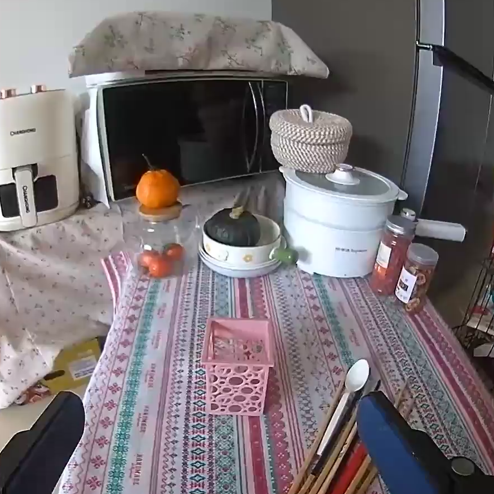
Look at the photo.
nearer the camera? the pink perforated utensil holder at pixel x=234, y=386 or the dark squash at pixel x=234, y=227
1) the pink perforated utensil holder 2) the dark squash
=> 1
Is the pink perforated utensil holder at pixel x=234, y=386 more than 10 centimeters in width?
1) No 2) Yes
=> 1
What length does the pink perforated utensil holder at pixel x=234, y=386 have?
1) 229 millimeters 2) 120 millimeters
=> 2
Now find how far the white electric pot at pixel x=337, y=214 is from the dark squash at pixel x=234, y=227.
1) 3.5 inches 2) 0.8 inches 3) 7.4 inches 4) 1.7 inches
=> 3
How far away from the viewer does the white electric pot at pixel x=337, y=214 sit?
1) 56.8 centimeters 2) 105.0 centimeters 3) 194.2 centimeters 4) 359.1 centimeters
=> 1
